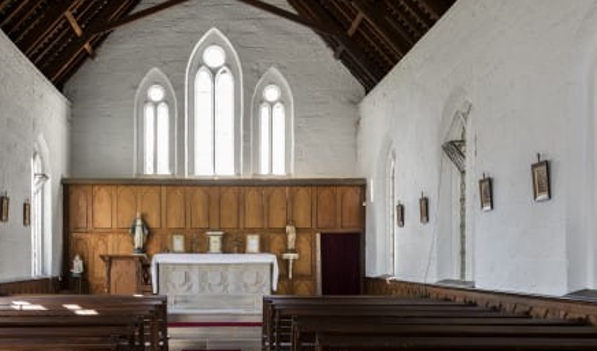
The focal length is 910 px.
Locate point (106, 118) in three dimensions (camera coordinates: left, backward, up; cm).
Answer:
(468, -2196, 139)

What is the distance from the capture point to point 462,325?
26.3ft

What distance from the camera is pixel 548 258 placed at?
10.2 m

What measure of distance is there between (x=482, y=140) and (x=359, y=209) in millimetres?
9532

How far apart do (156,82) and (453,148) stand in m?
10.2

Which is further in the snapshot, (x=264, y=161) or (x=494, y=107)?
(x=264, y=161)

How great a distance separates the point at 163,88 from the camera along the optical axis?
2220 cm

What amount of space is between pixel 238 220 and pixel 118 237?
286 centimetres

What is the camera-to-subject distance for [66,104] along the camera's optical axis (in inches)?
841

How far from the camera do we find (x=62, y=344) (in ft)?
19.2

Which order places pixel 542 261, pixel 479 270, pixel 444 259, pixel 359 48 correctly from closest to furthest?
pixel 542 261, pixel 479 270, pixel 444 259, pixel 359 48

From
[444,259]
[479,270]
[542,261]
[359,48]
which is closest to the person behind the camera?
[542,261]

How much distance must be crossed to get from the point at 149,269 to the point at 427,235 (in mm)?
7419

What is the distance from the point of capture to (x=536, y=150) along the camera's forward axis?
414 inches

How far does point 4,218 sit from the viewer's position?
49.5ft

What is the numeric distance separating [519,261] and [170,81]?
1295 cm

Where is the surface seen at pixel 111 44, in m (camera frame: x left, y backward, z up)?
(4.55, -21.97, 3.19)

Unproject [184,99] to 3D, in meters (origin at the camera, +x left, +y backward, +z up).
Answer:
(2.79, -22.17, 1.86)

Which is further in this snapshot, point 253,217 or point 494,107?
point 253,217

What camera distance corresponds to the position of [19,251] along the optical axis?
16.4m

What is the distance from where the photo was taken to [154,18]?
2205 cm

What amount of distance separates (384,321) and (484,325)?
898mm
